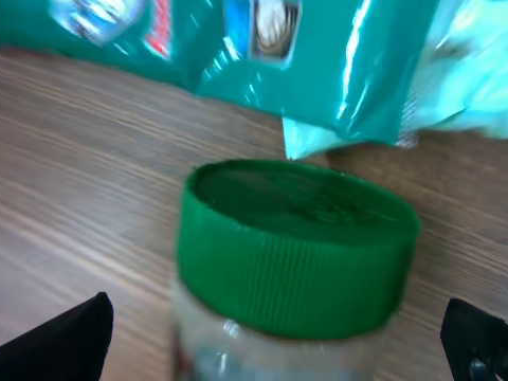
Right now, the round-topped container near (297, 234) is four centimetres from the gripper tips.
